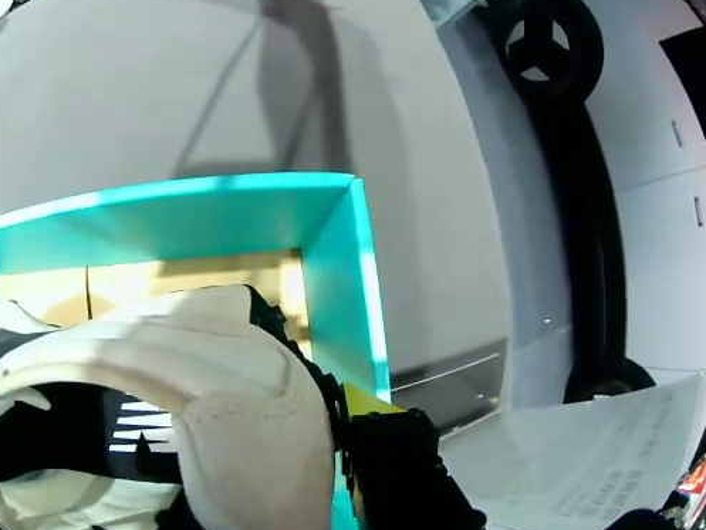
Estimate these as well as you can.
The spot at pixel (318,70) has a depth from the camera of 0.320 meters.
The depth at the spot at pixel (513,118) is 1.668 meters.
Looking at the spot at pixel (357,382) and the spot at pixel (237,179), the camera sits closer to the spot at pixel (237,179).
